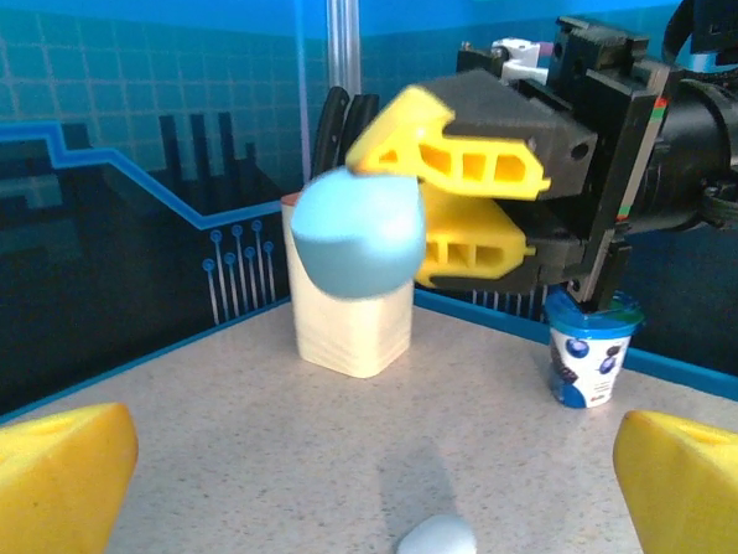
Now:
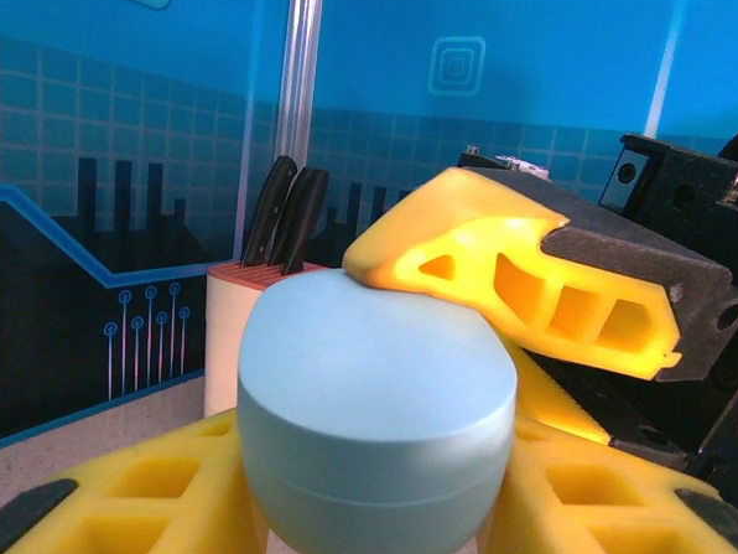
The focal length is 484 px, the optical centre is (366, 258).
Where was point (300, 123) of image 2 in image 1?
[349, 53]
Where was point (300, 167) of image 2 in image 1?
[352, 96]
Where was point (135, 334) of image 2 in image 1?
[229, 267]
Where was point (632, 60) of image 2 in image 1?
out of view
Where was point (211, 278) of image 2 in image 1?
[283, 207]
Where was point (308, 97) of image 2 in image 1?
[355, 26]
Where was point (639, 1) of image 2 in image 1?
out of view
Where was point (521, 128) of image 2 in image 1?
hidden
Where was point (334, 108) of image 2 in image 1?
[381, 34]
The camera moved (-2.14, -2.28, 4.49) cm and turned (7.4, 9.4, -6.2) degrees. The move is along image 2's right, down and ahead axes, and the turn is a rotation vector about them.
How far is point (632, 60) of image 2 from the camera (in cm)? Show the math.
Same point in image 1: out of view, so can't triangulate
Estimated depth ≈ 53.9 cm
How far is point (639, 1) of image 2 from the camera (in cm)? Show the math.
Same point in image 1: out of view, so can't triangulate
Estimated depth ≈ 53.1 cm
